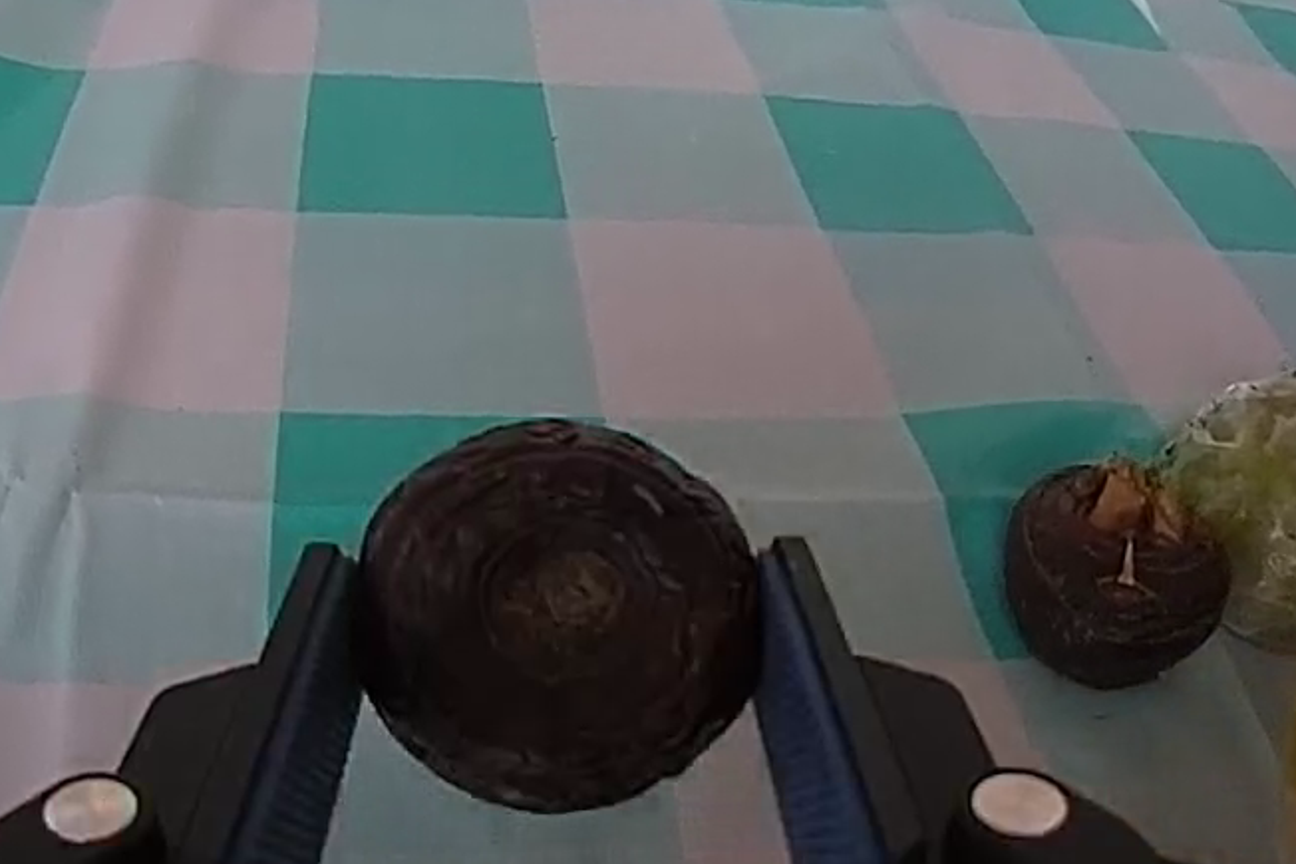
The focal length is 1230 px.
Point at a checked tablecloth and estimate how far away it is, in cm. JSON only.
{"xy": [404, 144], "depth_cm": 27.0}
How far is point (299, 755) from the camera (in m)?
0.09
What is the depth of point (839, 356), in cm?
23.4
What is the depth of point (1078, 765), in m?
0.17
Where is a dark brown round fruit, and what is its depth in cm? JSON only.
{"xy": [557, 664], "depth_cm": 10.8}
